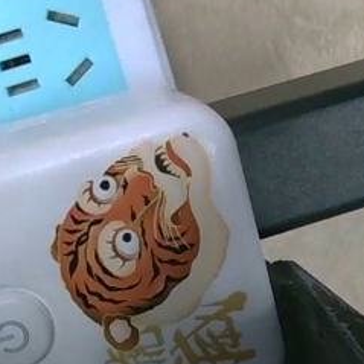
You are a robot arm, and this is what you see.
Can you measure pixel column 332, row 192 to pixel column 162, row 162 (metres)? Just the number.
0.045
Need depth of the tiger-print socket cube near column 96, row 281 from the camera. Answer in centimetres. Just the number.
10.1
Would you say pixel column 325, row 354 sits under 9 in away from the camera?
Yes.
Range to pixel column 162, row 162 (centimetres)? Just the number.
10.0
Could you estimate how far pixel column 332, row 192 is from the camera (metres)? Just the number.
0.130
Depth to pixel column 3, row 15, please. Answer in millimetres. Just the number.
151
